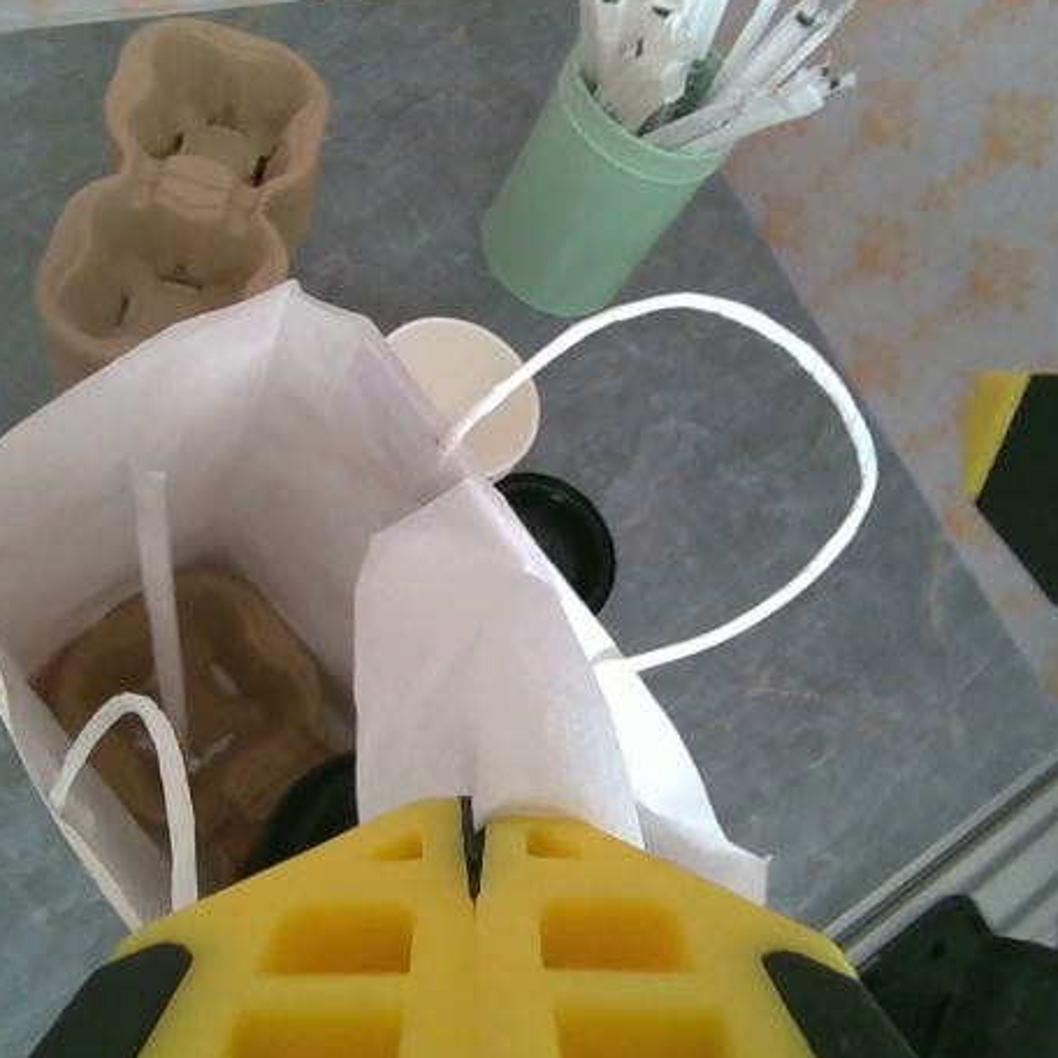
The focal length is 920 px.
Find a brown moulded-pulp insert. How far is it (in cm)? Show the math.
Pixel: (198, 89)
Edges: (116, 69), (318, 163)
Size in pixels = √((318 - 116)² + (163 - 69)²) = 223 px
True size ≈ 10.9 cm
Depth = focal length · true size / size in pixels = 920 · 10.9 / 223 = 45.0 cm
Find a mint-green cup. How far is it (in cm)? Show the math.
Pixel: (590, 196)
Edges: (518, 161), (652, 244)
Size in pixels = √((652 - 518)² + (244 - 161)²) = 158 px
True size ≈ 9.6 cm
Depth = focal length · true size / size in pixels = 920 · 9.6 / 158 = 55.9 cm
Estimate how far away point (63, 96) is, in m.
0.56
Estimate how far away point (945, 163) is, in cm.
63.2
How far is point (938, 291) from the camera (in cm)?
66.8
